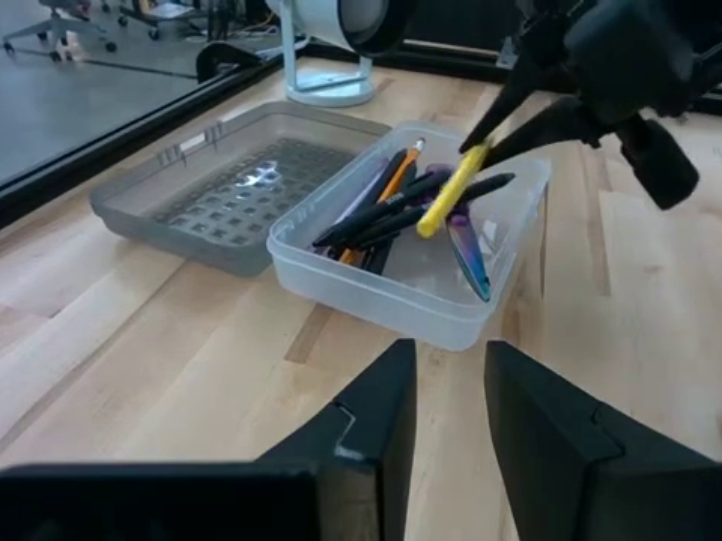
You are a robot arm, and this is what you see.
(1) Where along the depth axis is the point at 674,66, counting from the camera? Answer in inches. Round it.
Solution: 8 inches
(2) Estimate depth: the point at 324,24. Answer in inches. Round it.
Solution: 20 inches
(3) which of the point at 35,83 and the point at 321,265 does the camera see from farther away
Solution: the point at 35,83
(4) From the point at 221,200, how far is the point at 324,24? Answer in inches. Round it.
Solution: 10 inches
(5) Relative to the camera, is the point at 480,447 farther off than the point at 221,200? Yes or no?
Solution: no
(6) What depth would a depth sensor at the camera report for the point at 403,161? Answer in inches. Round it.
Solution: 14 inches
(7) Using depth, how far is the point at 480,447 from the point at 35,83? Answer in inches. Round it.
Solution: 124 inches
